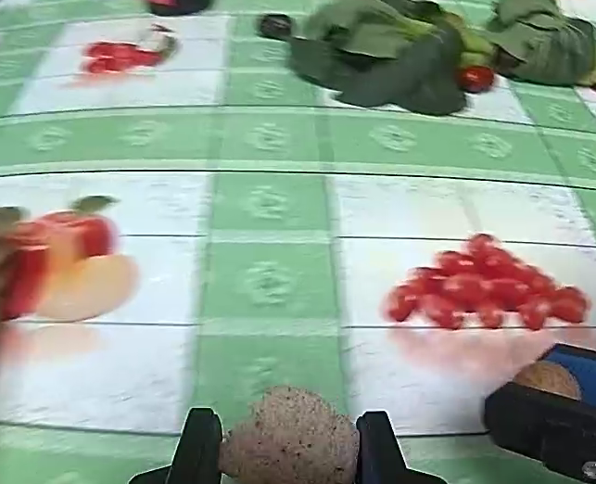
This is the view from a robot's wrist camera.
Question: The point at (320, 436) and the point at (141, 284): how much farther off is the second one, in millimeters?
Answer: 119 millimetres.

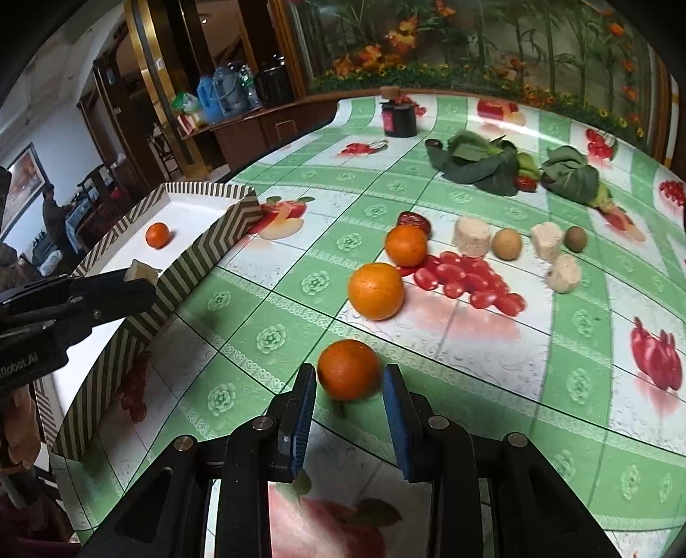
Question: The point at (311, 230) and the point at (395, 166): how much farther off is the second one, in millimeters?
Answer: 71 millimetres.

